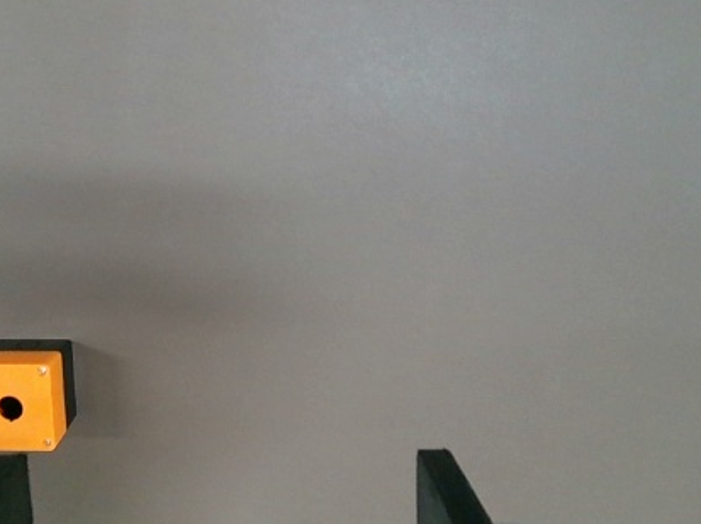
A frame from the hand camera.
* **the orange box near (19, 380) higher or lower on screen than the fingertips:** Higher
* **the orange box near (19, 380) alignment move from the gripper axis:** Left: 19.3 centimetres, down: 11.7 centimetres
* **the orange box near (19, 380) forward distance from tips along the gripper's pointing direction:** 37.4 centimetres
